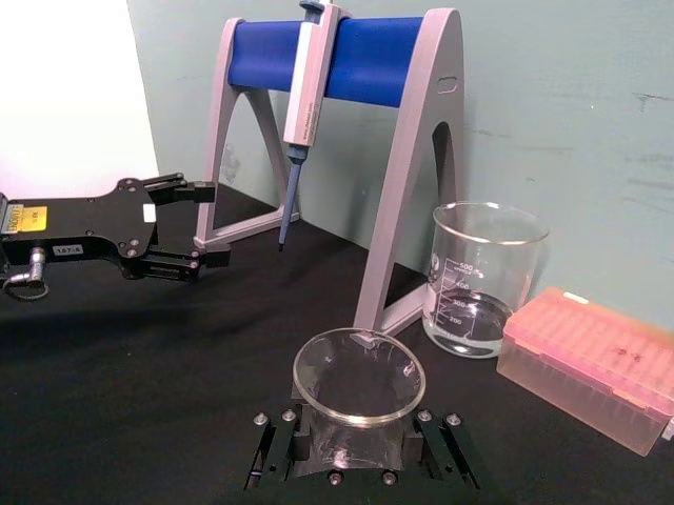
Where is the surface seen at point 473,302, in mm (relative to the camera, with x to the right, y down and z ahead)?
(116, 42, 346)

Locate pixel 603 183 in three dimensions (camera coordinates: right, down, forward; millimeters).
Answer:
(221, -57, 338)

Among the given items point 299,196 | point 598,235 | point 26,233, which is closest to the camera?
point 26,233

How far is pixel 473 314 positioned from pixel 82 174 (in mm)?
936

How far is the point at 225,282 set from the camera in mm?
475

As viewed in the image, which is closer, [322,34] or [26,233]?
[26,233]

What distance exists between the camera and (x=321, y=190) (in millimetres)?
600

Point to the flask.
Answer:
[358, 384]

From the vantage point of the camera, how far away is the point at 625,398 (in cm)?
27.9

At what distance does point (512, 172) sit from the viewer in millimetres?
390

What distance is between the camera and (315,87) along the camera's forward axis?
367mm

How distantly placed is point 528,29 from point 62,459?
474 mm

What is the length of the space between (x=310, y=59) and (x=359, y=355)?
0.287 m

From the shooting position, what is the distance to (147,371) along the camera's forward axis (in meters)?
0.343

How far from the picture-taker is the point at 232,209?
685mm

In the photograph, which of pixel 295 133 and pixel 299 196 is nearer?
pixel 295 133

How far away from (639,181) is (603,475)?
21.7 centimetres

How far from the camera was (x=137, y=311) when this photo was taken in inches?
16.49
